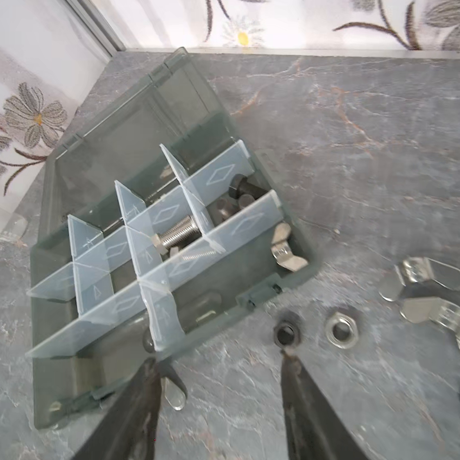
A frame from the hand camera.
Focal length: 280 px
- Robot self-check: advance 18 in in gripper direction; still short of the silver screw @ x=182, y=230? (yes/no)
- no
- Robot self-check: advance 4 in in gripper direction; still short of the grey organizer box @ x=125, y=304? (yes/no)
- yes
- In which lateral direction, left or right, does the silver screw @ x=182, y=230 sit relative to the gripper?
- The side of the gripper that the silver screw @ x=182, y=230 is on is the left.
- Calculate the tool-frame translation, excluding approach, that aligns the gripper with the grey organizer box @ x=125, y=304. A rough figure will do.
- The alignment correction needed for the grey organizer box @ x=125, y=304 in gripper coordinates is 9 cm to the left and 11 cm down.
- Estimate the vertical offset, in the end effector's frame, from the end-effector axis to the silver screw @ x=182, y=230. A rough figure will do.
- For the arm to point straight at the silver screw @ x=182, y=230, its up/down shift in the gripper's own frame is 6 cm down.
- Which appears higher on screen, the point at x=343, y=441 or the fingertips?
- In the picture, the fingertips appear higher than the point at x=343, y=441.
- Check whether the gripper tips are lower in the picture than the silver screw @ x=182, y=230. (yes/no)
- Yes.
